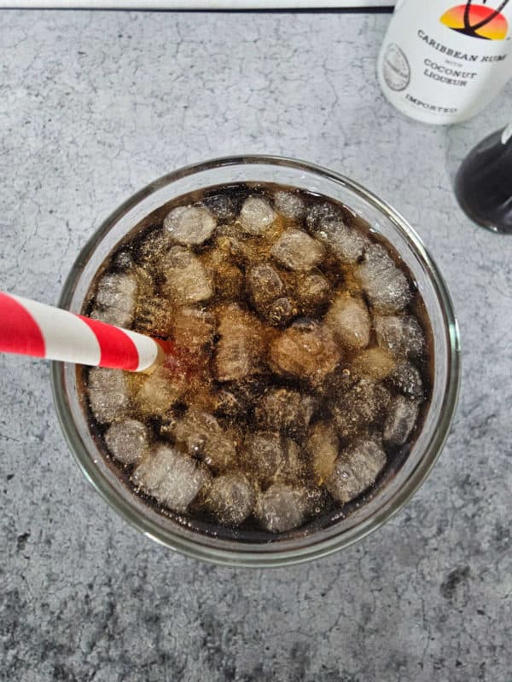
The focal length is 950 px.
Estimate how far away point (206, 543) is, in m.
0.203
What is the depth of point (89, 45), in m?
0.255
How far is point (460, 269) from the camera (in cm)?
24.3
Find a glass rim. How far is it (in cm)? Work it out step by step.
Location: (269, 550)
Opposite edges: (218, 563), (330, 171)
Apparent size = √((330 - 218)² + (563 - 171)²) = 408 px
Real size ≈ 8.7 cm
Depth = focal length × real size / apparent size = 950 × 8.7 / 408 = 20.3 cm
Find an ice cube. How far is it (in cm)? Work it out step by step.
Location: (236, 344)
Opposite edges: (235, 380), (238, 306)
Apparent size = √((238 - 235)² + (380 - 306)²) = 74 px
Real size ≈ 1.6 cm
Depth = focal length × real size / apparent size = 950 × 1.6 / 74 = 20.5 cm
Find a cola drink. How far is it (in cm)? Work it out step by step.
Location: (259, 360)
Opposite edges: (259, 539), (262, 183)
Apparent size = √((262 - 259)² + (539 - 183)²) = 356 px
Real size ≈ 7.7 cm
Depth = focal length × real size / apparent size = 950 × 7.7 / 356 = 20.5 cm
